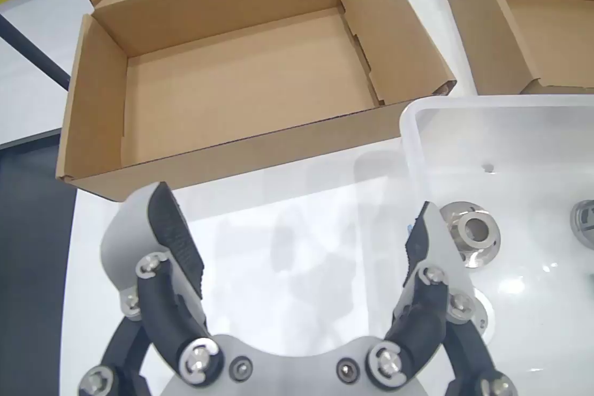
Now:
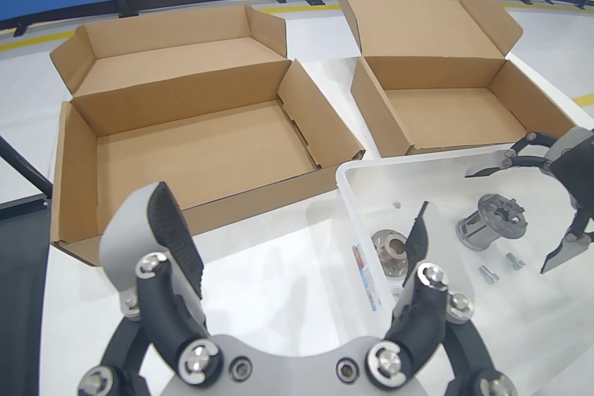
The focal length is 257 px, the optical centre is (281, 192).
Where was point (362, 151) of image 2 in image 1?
[451, 82]
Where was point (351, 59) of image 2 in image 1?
out of view
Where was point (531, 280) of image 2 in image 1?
out of view
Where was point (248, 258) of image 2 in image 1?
[274, 213]
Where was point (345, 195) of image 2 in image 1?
[409, 147]
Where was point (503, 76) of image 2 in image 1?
out of view
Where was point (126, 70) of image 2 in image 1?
out of view
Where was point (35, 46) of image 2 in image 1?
out of view
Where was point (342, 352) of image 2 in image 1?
on the gripper
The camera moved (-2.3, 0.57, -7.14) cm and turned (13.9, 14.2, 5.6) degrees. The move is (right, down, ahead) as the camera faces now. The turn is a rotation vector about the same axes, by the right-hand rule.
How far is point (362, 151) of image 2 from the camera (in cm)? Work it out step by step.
Same point in image 1: (451, 82)
Lens distortion: small
With the camera's turn undone = (451, 82) rotated by (-13.9, -14.2, -5.6) degrees = (356, 148)
Parallax in x = 356 - 362 = -6 px, too small to triangulate
Estimated depth: about 30.7 cm
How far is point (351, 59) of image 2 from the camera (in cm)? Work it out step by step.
Same point in image 1: out of view, so can't triangulate
Estimated depth: about 54.3 cm
